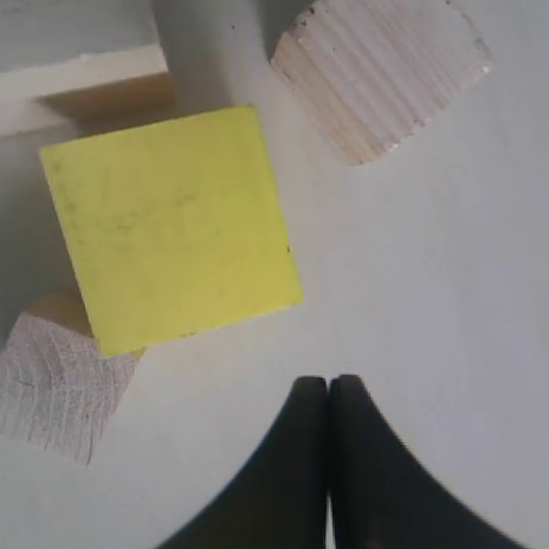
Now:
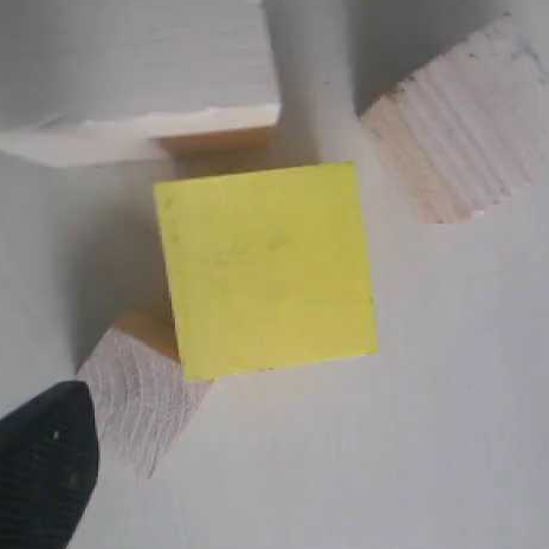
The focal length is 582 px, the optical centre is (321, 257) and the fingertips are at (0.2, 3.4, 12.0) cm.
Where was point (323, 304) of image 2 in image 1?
[238, 260]
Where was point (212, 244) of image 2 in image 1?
[111, 208]
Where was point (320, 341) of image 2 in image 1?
[239, 299]
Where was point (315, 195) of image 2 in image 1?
[218, 144]
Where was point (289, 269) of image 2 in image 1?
[197, 226]
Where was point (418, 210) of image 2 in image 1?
[338, 151]
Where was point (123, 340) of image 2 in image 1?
[38, 324]
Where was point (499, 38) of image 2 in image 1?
out of view
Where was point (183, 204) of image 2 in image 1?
[73, 167]
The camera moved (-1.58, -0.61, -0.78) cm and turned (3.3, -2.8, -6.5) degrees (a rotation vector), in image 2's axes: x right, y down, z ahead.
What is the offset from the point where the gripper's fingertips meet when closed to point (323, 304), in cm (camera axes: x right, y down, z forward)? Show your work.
In image 1: (238, 260)
Lens distortion: small
With the camera's turn undone = (238, 260) rotated by (-3.3, 2.8, 6.5) degrees = (265, 286)
Disparity in x = 265 - 323 = -58 px
Pixels from centre = 265 - 321 = -56 px
Depth = (focal length · move right - pixels from centre · move ahead) / disparity = (582 · (-1.58) - (-56) · (-0.78)) / (-58) = (-919.56 - 43.68) / (-58) = -963.24 / (-58) = 16.6 cm
Right of the camera = (x - centre x) · depth / focal length = (323 - 321) · 16.6 / 582 = 0.1 cm
Down from the camera = (y - centre y) · depth / focal length = (304 - 257) · 16.6 / 582 = 1.3 cm
From the fingertips = (right, down, depth) - fingertips = (0.1, 1.3, 16.6) - (0.2, 3.4, 12.0) = (-0.1, -2.1, 4.6) cm
Is that point where the fingertips would close? no
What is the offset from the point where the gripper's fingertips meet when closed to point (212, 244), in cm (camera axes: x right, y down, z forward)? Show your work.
In image 1: (111, 208)
Lens distortion: small
With the camera's turn undone = (111, 208) rotated by (-3.3, 2.8, 6.5) degrees = (148, 221)
Disparity in x = 148 - 212 = -64 px
Pixels from centre = 148 - 321 = -173 px
Depth = (focal length · move right - pixels from centre · move ahead) / disparity = (582 · (-1.58) - (-173) · (-0.78)) / (-64) = (-919.56 - 134.94) / (-64) = -1054.5 / (-64) = 16.5 cm
Right of the camera = (x - centre x) · depth / focal length = (212 - 321) · 16.5 / 582 = -3.1 cm
Down from the camera = (y - centre y) · depth / focal length = (244 - 257) · 16.5 / 582 = -0.4 cm
From the fingertips = (right, down, depth) - fingertips = (-3.1, -0.4, 16.5) - (0.2, 3.4, 12.0) = (-3.3, -3.8, 4.5) cm
Is that point where the fingertips would close? no
